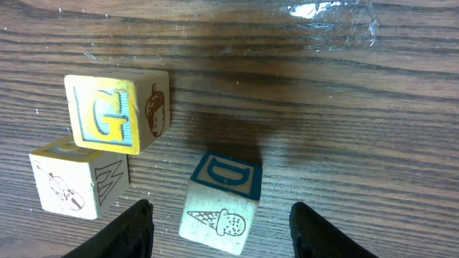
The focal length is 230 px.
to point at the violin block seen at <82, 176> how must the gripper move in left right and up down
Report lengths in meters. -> 0.064 to the left; 0.009 up
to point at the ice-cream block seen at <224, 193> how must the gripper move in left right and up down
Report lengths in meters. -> 0.001 to the left; 0.010 up
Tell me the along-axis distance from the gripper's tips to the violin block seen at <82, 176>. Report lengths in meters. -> 0.011
